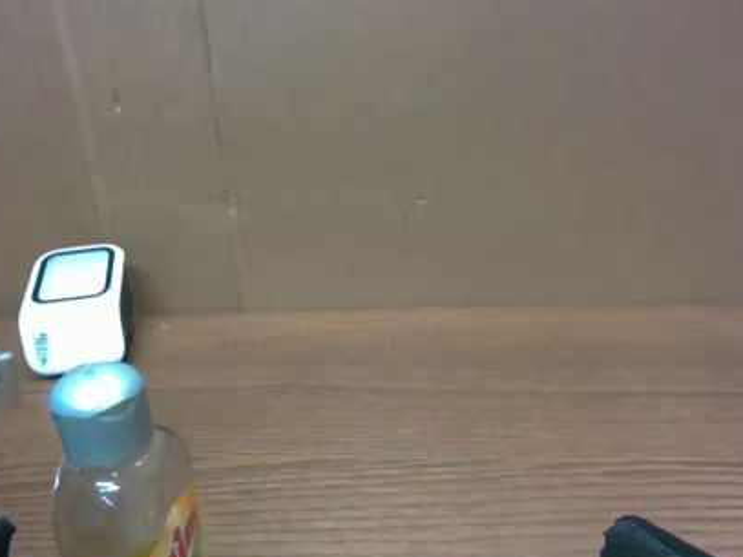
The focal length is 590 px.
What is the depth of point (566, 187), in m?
0.564
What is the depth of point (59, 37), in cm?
56.0
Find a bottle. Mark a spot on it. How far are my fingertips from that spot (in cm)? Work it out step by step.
Where the fingertips would meet: pixel (318, 543), depth ~ 9.5 cm
Bottle: pixel (128, 528), depth ~ 20.2 cm
Ahead = object depth - fingertip depth = 20.2 - 9.5 = 10.7 cm
Right of the fingertips ~ -6.5 cm
Down from the fingertips ~ 3.5 cm
Total distance = sqrt(ahead**2 + right**2 + down**2) = sqrt(10.7**2 + (-6.5)**2 + 3.5**2) = 13.0 cm
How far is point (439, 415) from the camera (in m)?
0.450
